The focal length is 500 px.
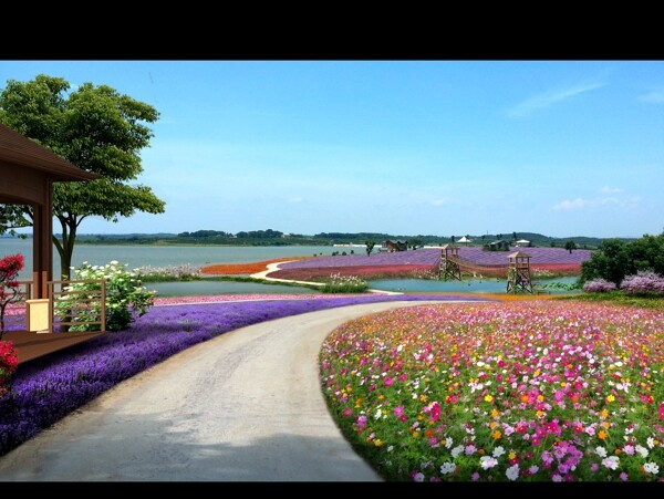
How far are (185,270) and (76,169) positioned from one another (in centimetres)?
2281

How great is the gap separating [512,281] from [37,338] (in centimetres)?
2235

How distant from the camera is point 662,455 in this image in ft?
17.1

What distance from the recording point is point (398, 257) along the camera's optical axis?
38.8m

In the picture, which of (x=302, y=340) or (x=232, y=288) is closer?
(x=302, y=340)

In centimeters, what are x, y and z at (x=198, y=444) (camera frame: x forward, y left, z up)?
(626, 166, -243)

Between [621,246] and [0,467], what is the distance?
2211cm

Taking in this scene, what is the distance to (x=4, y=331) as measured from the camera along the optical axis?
1273 cm

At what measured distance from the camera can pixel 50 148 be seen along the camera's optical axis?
668 inches

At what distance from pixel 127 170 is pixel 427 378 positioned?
13882 millimetres

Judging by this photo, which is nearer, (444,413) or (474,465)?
(474,465)

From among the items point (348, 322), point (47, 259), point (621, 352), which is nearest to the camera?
point (621, 352)

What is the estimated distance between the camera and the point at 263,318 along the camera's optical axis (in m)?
18.1

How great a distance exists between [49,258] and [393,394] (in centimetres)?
947

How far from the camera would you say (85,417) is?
24.7ft

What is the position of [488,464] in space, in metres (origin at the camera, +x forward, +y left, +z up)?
(5.04, -1.57, -2.15)

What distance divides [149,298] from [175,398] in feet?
22.8

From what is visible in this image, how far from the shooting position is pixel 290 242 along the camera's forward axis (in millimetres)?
16328

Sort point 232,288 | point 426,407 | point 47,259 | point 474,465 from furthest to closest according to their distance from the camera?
point 232,288, point 47,259, point 426,407, point 474,465

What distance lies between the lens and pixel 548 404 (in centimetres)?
623

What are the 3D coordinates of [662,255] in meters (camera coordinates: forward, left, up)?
(19.42, -12.77, -0.21)

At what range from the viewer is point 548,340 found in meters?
9.09

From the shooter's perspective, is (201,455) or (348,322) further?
(348,322)
